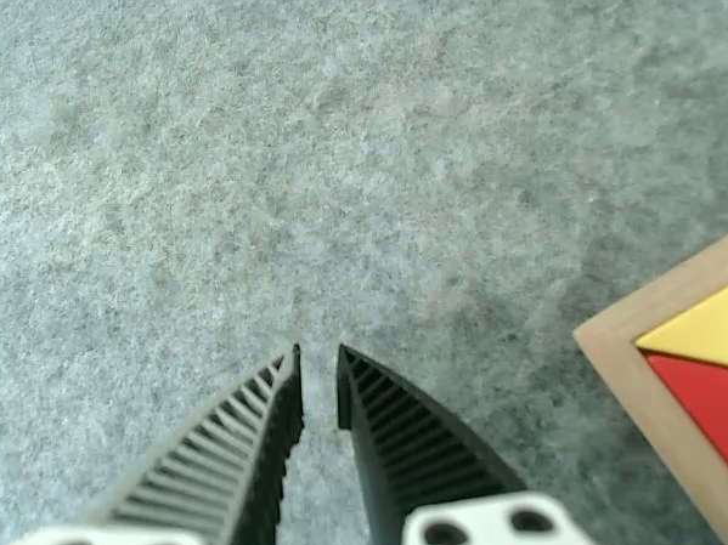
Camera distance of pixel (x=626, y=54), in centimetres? 15.8 cm
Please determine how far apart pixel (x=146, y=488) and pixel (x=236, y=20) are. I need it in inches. 6.3 in
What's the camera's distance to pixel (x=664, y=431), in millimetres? 115 mm
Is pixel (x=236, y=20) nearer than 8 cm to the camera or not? Nope
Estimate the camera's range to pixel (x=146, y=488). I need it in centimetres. 8.6 cm
